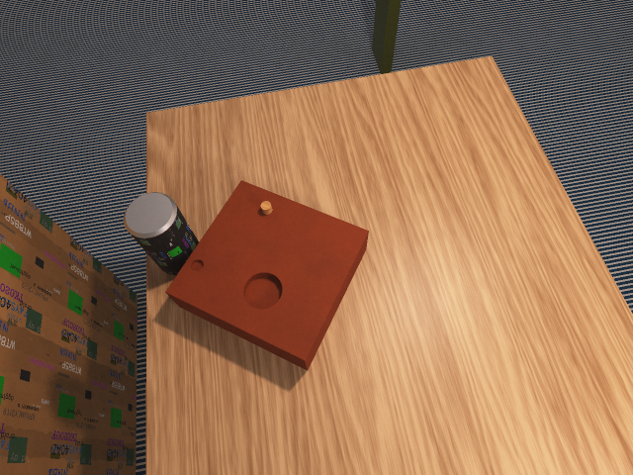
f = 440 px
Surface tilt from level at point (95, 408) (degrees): 90
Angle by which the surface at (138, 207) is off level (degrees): 0
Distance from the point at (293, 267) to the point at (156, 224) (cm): 18
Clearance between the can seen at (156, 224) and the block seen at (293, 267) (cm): 1
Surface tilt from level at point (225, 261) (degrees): 0
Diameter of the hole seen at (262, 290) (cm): 5
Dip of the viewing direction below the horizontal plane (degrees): 62
